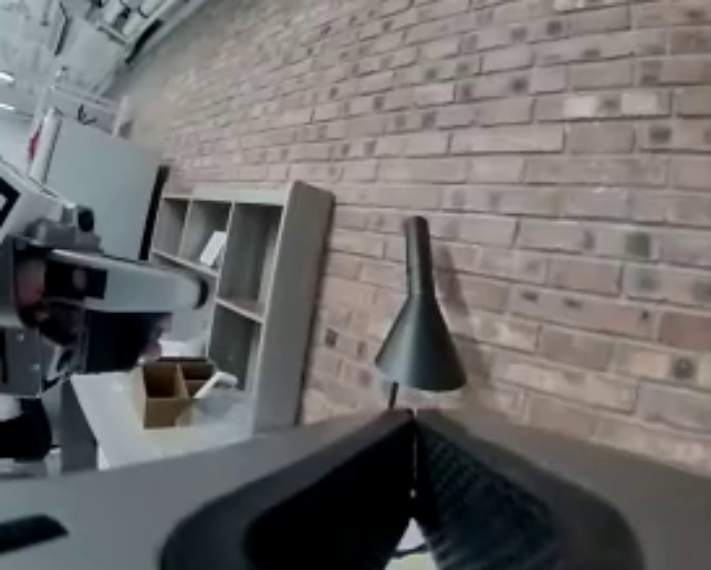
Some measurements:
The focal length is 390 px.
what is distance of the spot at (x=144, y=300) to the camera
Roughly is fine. 26 centimetres.
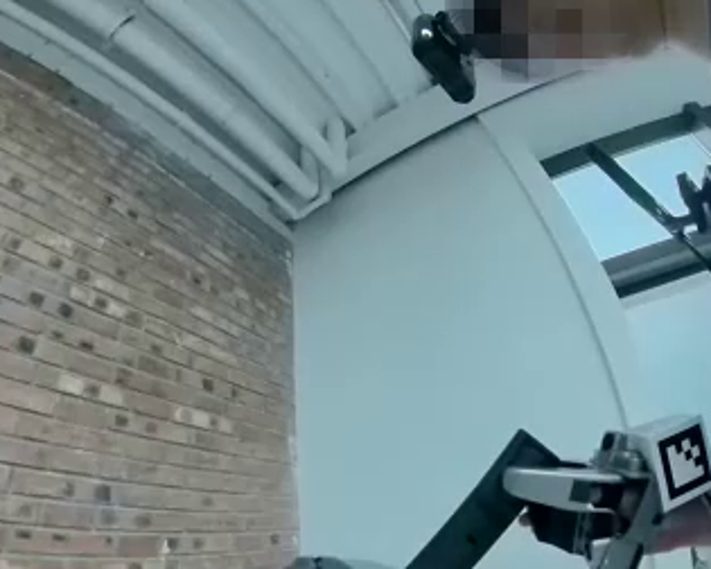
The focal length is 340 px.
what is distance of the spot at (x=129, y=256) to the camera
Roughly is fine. 92 centimetres.
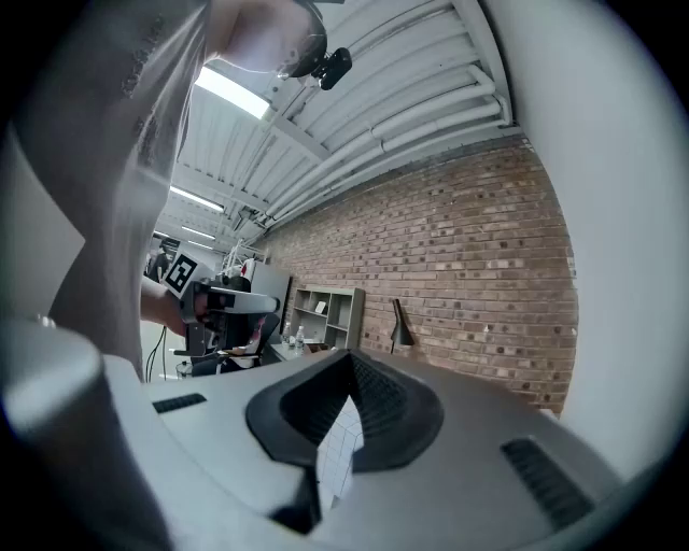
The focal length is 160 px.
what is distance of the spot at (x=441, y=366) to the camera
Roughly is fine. 80 centimetres.
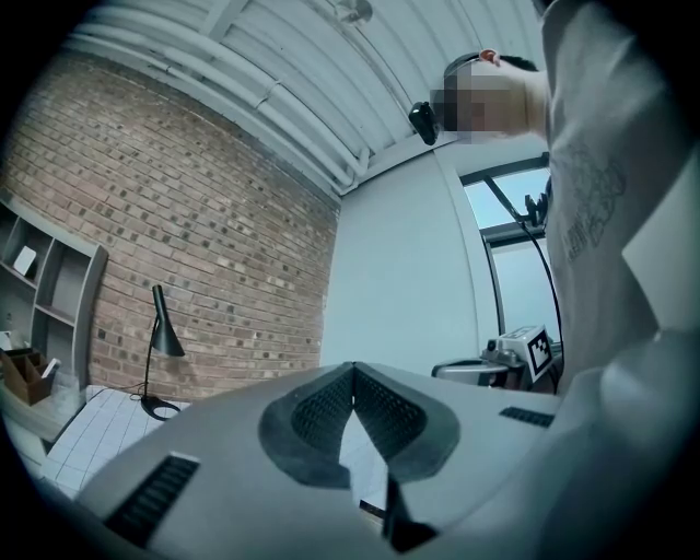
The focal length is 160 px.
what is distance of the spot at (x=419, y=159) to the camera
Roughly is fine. 129 centimetres.
